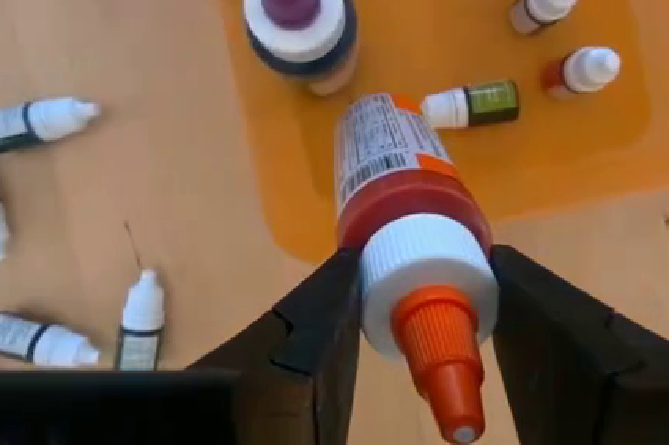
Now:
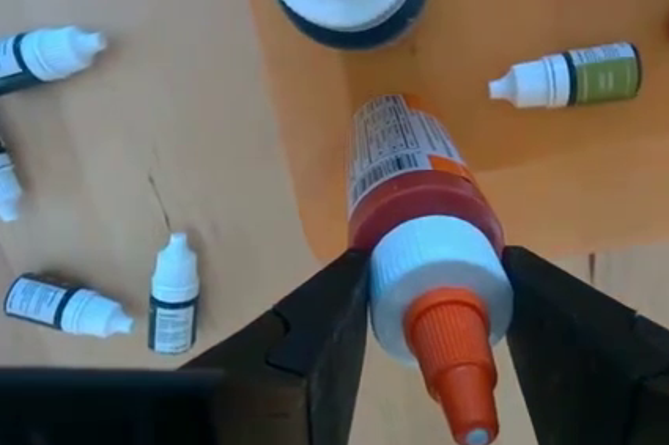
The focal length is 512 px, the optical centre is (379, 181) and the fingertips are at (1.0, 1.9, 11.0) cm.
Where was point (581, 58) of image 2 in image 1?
[475, 89]
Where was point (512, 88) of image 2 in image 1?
[427, 113]
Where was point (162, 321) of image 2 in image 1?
[129, 349]
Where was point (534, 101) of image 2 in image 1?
[443, 124]
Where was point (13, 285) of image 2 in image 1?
out of view
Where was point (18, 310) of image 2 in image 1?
out of view
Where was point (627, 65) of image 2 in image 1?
[508, 92]
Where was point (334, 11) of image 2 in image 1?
[292, 44]
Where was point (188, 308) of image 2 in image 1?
[153, 338]
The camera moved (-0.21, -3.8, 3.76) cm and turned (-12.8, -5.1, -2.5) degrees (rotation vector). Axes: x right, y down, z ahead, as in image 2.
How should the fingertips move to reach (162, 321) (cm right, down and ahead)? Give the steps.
In image 1: (129, 349)
Lens distortion: small
Without the rotation = (129, 349) rotated by (12.8, 5.1, 2.5) degrees = (188, 216)
Parallax in y = 216 - 321 = -105 px
Pixels from centre = 216 - 181 = 35 px
Depth = (focal length * move down - pixels from centre * move ahead) / parallax = (512 * (-3.8) - 35 * 3.76) / (-105) = (-1945.6 - 131.6) / (-105) = -2077.2 / (-105) = 19.8 cm
Right of the camera = (x - centre x) * depth / focal length = (162 - 379) * 19.8 / 512 = -8.4 cm
Down from the camera = (y - centre y) * depth / focal length = (321 - 181) * 19.8 / 512 = 5.4 cm
From the fingertips = (right, down, depth) - fingertips = (-8.4, 5.4, 19.8) - (1.0, 1.9, 11.0) = (-9.4, 3.5, 8.8) cm
Would closing now pinch that exact spot? no
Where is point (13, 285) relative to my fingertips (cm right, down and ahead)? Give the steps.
In image 1: out of view, so can't triangulate
Depth ~ 19.9 cm
Right of the camera ~ -14.4 cm
Down from the camera ~ 4.1 cm
From the fingertips = (right, down, depth) - fingertips = (-14.4, 4.1, 19.9) - (1.0, 1.9, 11.0) = (-15.4, 2.2, 8.9) cm
Would closing now pinch that exact spot? no
